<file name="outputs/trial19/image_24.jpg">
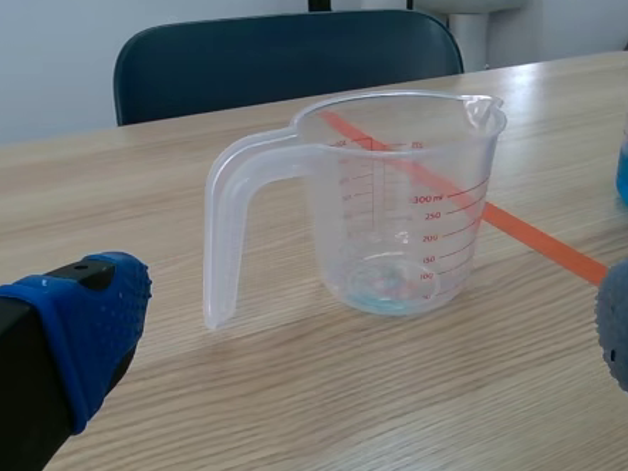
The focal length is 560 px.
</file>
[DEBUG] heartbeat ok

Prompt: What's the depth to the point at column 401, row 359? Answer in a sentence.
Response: That's 24.0 centimetres.

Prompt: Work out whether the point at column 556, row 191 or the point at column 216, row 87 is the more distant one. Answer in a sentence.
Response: That would be the point at column 216, row 87.

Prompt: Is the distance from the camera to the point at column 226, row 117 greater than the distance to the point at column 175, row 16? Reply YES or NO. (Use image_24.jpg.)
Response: NO

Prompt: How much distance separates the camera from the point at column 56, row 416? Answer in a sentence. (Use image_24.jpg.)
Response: The camera is 8.7 centimetres from the point at column 56, row 416.

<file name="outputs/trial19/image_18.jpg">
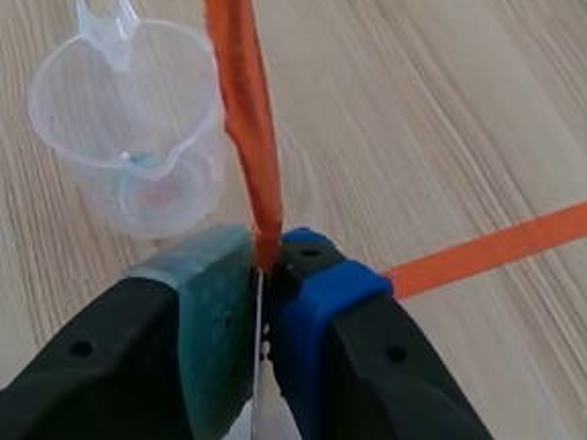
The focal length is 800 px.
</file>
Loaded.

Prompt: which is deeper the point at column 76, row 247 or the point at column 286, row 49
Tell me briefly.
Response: The point at column 286, row 49, by depth.

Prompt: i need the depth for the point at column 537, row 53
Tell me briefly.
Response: About 50.7 centimetres from the camera.

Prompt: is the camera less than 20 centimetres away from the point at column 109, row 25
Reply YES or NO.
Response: NO

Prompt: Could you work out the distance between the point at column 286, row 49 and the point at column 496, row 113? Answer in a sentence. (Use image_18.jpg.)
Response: My estimate is 14.1 centimetres.

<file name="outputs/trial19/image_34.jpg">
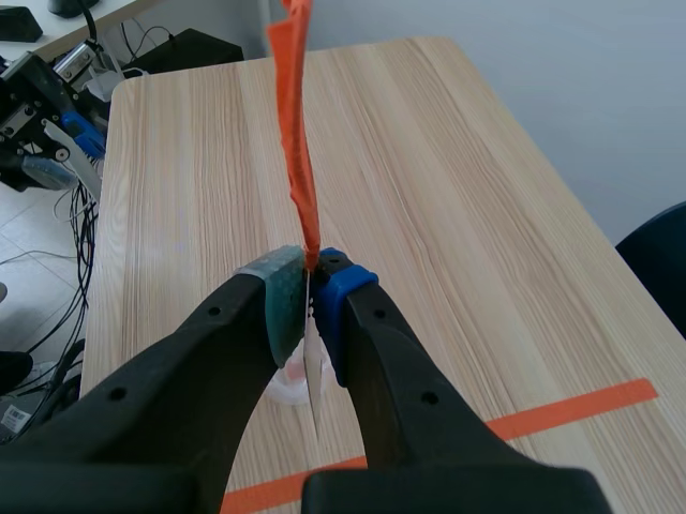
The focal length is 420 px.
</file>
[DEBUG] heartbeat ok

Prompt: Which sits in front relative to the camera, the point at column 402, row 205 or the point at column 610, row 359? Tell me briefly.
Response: Going with the point at column 610, row 359.

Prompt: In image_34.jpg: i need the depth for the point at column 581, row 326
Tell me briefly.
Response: Roughly 43.6 centimetres.

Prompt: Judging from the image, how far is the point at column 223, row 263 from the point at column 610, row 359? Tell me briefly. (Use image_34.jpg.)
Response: approx 42.7 centimetres

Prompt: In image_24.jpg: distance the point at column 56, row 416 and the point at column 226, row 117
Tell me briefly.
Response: Looks like 53.1 centimetres.

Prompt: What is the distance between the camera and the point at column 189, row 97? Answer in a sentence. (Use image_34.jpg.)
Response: The depth is 67.6 centimetres.

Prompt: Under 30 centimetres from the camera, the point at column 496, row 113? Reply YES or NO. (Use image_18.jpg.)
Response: NO

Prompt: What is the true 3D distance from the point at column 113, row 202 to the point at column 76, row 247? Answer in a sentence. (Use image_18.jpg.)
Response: The distance is about 4.4 centimetres.

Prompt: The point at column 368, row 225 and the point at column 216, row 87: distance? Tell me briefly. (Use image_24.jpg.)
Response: About 49.9 centimetres, straight-line.

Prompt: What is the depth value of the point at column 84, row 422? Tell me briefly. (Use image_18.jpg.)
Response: Looks like 8.1 centimetres.

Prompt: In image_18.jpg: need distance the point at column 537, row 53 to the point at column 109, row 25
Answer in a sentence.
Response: They're about 26.5 centimetres apart.

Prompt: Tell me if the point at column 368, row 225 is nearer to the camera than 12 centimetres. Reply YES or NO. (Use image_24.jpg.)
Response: NO

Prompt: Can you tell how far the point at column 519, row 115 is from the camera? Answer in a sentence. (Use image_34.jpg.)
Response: That's 102.4 centimetres.

